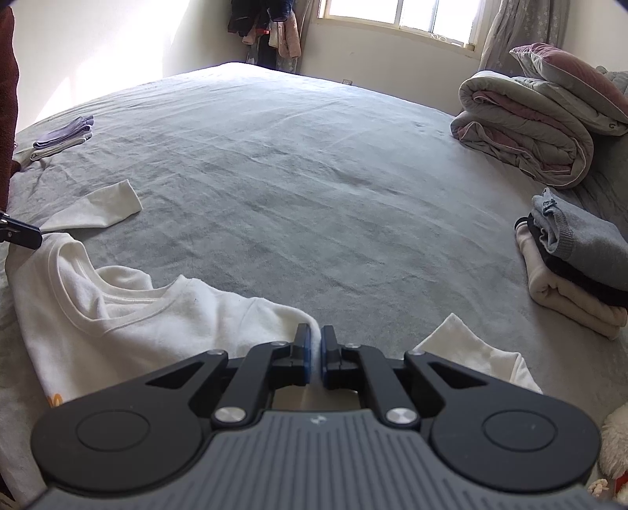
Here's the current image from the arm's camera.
So which is further, point (388, 26) or point (332, 266)?
Point (388, 26).
Can you measure point (472, 85) to point (332, 266)? Round it.
33 in.
please estimate depth for point (87, 342)
Round it.
6 in.
What's the as-the-crow-flies distance from point (331, 95) to point (388, 26)? Round it.
66 in.
For this image, determine the depth of point (331, 95). Round it.
41 in.
Estimate the camera's range to point (451, 148). Round it.
29 in.
